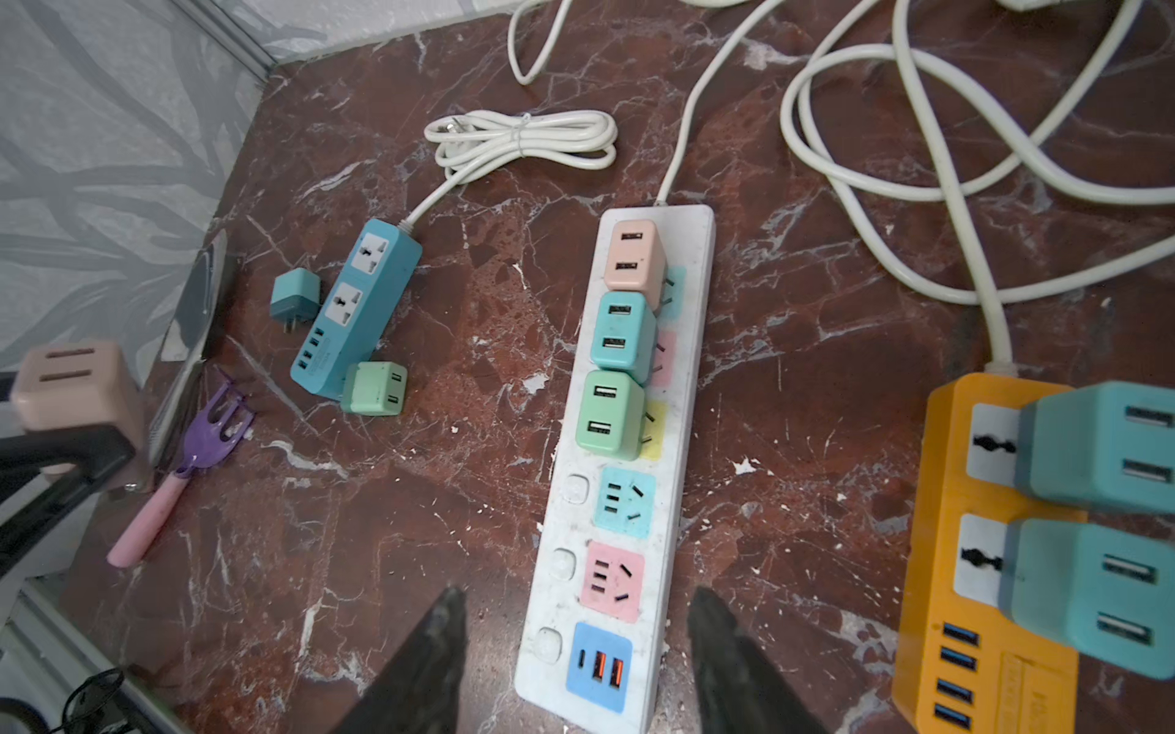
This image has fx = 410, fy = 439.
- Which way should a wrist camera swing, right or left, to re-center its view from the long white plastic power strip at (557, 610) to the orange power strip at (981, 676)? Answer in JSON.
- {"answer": "right"}
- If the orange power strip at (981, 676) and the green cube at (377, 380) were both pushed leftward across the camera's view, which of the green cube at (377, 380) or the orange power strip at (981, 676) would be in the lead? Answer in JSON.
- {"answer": "the green cube"}
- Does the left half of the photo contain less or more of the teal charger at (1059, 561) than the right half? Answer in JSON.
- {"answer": "less"}
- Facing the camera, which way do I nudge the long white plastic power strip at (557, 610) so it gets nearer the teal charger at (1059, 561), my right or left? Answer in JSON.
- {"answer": "left"}
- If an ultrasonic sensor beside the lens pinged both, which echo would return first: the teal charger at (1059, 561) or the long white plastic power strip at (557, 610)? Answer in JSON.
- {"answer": "the teal charger"}
